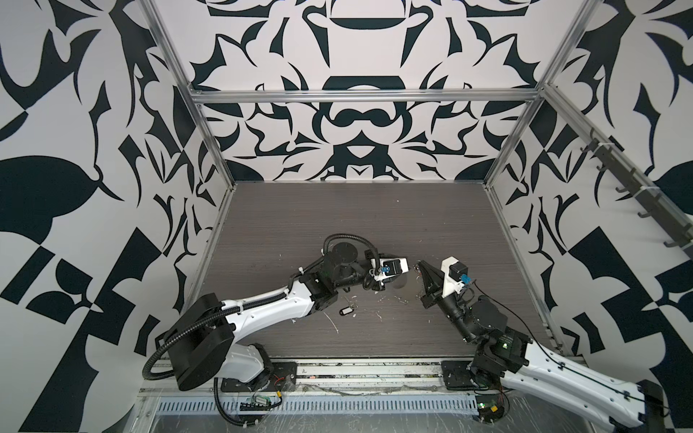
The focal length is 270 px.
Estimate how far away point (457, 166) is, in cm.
122.7
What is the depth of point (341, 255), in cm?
58.1
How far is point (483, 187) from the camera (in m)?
1.261
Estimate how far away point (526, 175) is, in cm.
105.3
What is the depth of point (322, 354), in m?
0.794
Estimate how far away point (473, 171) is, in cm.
125.2
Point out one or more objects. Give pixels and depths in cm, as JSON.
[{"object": "black key tag", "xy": [343, 311], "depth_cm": 87.0}]
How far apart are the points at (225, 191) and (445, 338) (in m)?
1.081
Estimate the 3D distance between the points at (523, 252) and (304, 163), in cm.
96.0
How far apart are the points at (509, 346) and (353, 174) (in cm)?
88.0
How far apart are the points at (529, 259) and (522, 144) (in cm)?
44.6
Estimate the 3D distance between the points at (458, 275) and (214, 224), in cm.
99.5
